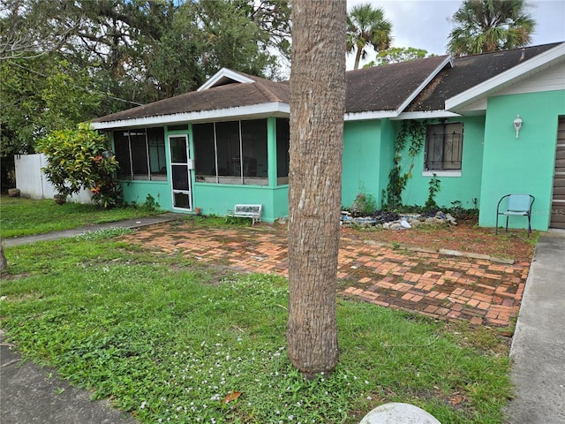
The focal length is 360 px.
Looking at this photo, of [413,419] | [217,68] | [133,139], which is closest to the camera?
[413,419]

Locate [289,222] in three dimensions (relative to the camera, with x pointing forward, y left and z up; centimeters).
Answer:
(231, -4, -7)

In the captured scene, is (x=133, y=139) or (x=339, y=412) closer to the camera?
(x=339, y=412)

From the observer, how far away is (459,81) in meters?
9.65

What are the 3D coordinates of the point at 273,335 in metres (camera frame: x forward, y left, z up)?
(3.00, 0.08, -1.03)

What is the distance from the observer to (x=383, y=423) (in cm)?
170

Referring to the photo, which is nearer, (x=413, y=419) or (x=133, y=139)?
(x=413, y=419)

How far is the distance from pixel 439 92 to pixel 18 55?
957cm

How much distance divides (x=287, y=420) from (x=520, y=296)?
315 centimetres

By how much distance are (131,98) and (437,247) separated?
15443 millimetres

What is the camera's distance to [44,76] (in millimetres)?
8789

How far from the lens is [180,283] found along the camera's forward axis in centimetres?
433

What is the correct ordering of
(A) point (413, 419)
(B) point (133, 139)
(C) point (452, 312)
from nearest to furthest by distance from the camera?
(A) point (413, 419), (C) point (452, 312), (B) point (133, 139)

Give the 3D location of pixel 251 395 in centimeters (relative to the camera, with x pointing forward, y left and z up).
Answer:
(229, 20, -116)

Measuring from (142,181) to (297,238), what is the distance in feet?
32.5

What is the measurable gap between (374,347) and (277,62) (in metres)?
19.1

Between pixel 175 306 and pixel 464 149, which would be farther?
pixel 464 149

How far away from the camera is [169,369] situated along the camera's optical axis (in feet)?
8.50

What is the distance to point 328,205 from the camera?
2.18 m

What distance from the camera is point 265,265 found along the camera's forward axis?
5207mm

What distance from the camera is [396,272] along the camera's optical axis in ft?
15.7

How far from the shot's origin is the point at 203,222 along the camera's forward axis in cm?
892

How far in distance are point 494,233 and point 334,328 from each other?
5646 millimetres
